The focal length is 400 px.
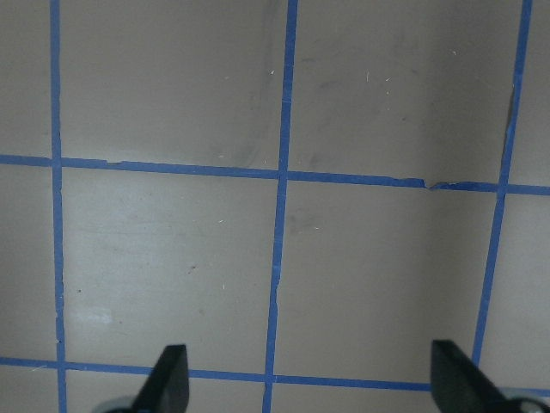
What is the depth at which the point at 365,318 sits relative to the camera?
45.6 centimetres

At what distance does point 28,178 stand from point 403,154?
0.406 meters

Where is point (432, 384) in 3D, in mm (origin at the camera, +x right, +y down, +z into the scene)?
(57, 64, 145)

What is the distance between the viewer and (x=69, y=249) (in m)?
0.446

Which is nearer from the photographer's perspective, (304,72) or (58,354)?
(304,72)

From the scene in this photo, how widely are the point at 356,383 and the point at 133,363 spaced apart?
263mm

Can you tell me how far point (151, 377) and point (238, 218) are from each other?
1.046 feet

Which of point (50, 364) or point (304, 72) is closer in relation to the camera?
point (304, 72)

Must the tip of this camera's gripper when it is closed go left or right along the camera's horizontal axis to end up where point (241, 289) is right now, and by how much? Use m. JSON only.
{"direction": "left", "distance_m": 0.052}

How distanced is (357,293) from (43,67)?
1.363ft

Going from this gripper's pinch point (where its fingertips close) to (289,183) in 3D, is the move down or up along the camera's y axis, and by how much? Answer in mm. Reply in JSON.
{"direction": "up", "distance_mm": 84}

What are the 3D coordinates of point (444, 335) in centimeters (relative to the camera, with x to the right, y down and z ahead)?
(19.4, 14.6, 45.8)

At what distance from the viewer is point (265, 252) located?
0.444m

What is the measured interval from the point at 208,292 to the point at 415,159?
271mm

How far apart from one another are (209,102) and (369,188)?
193 mm

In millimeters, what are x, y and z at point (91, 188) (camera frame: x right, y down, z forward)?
(-201, -22, 434)

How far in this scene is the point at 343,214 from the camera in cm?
43.7

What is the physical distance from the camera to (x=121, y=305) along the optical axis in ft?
1.496

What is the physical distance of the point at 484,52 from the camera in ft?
1.338

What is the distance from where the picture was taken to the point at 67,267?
449 mm

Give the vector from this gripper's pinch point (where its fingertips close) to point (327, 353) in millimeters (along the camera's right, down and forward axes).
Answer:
(48, 111, 303)

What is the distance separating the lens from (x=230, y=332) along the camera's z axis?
0.460 meters

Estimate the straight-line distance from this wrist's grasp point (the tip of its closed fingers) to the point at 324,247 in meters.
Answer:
0.286

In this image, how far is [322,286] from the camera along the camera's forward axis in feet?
1.476

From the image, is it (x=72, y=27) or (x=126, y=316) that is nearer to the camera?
(x=72, y=27)
